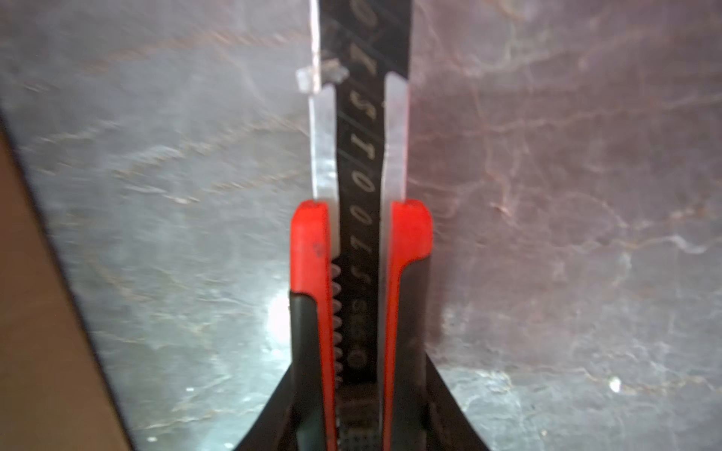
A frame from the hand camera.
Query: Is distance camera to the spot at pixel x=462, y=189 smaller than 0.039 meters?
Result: nope
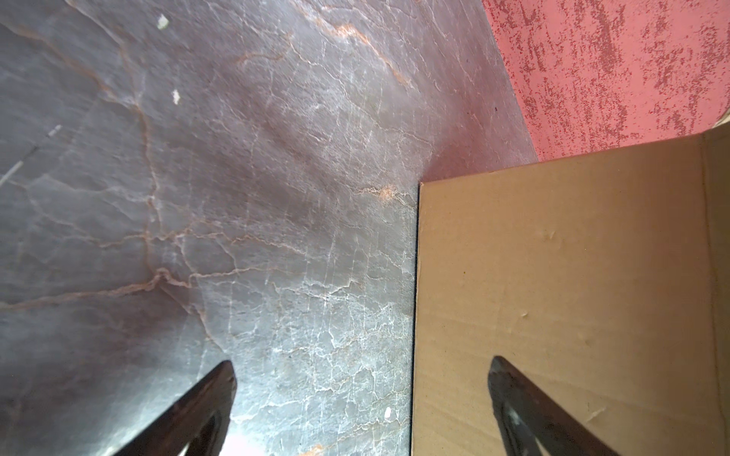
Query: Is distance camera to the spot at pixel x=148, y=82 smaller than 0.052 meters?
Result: nope
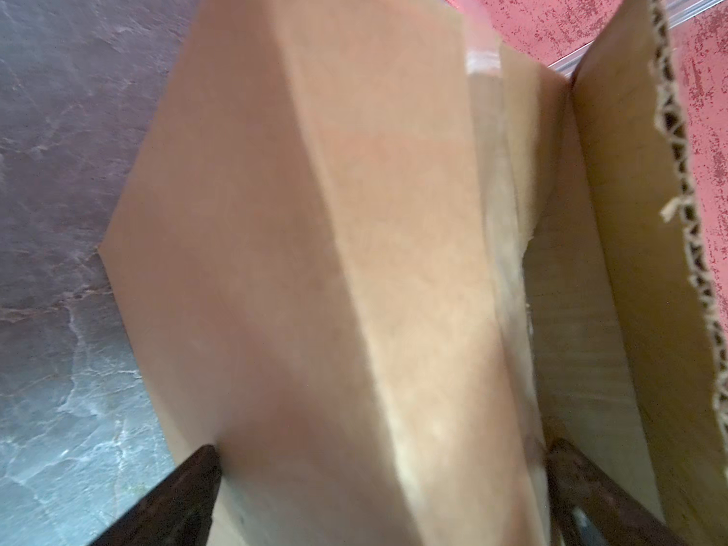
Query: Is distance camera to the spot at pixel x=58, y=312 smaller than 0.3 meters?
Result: yep
